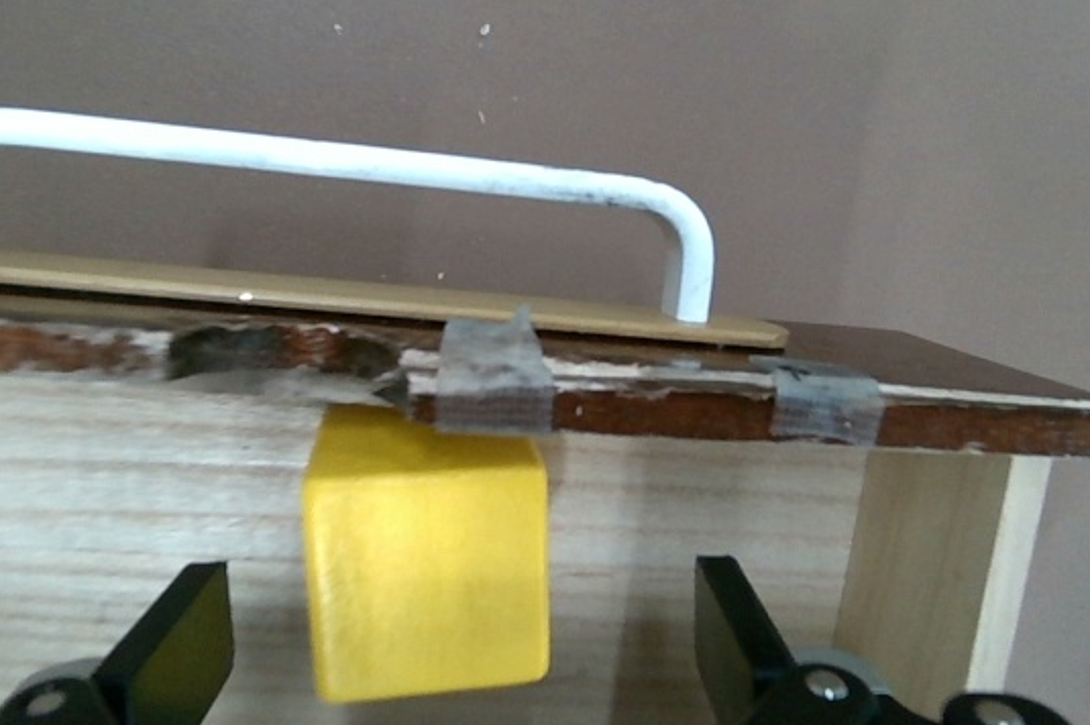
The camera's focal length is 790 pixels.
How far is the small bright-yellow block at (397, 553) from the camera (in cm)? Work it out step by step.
Physical size ≈ 4.8 cm
Edges: (304, 555), (549, 551)
Size in pixels = sqrt((549 - 304)^2 + (555 - 551)^2) = 245 px
Depth = focal length * physical size / size in pixels = 790 * 4.8 / 245 = 15.5 cm
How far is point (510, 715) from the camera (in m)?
0.22
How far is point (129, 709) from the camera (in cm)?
11.2
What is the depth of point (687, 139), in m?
0.32
